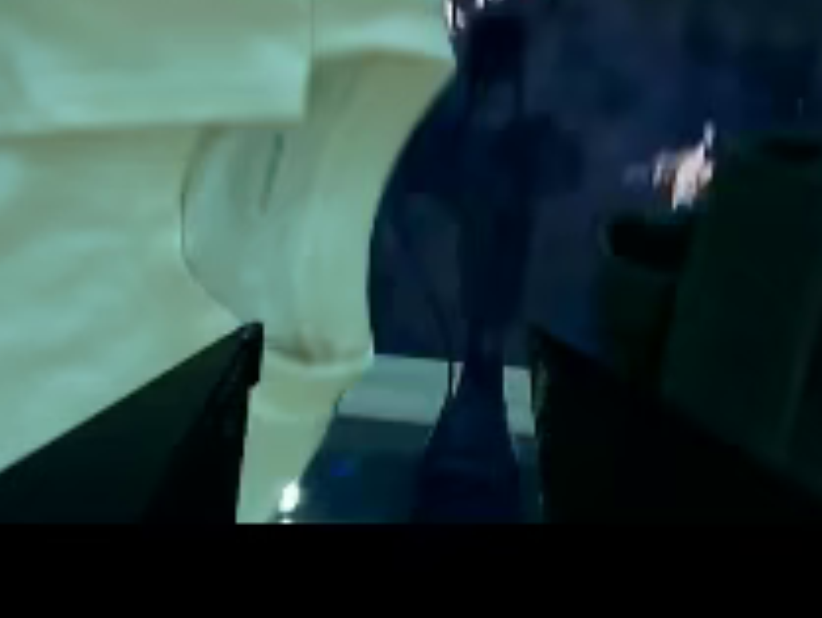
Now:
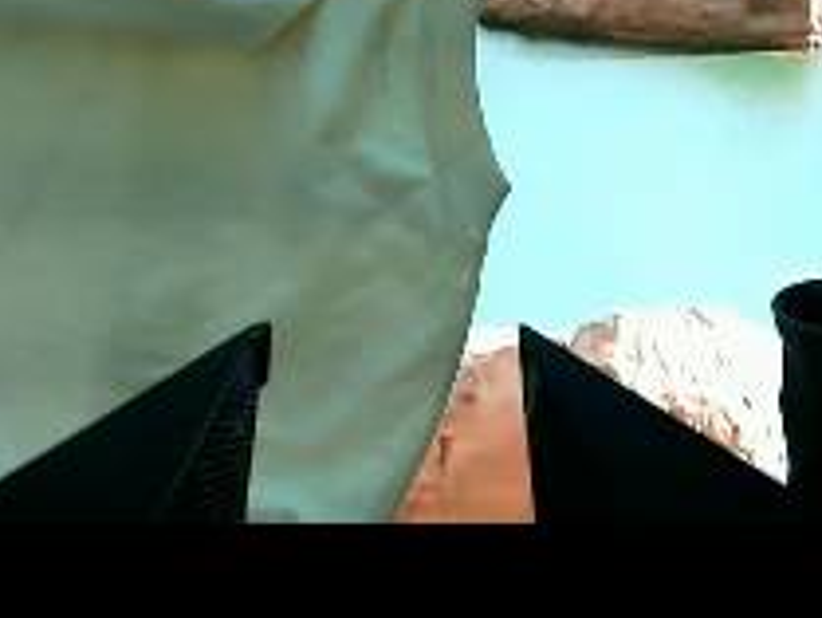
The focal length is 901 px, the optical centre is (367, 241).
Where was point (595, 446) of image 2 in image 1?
on the gripper
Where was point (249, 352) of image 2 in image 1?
on the gripper
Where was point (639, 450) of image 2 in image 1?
on the gripper
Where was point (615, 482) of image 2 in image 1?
on the gripper
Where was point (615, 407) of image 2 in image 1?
on the gripper
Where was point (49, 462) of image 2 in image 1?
on the gripper
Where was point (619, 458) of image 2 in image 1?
on the gripper
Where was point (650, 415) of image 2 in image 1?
on the gripper
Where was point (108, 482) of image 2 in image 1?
on the gripper
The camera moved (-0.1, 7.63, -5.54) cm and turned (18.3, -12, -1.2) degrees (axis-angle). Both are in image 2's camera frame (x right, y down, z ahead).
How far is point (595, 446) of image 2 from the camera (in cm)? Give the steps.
Match in image 1: it moves with the camera, so can't triangulate
Depth ~ 12.1 cm
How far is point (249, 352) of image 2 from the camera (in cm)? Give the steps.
Match in image 1: it moves with the camera, so can't triangulate
Depth ~ 14.9 cm
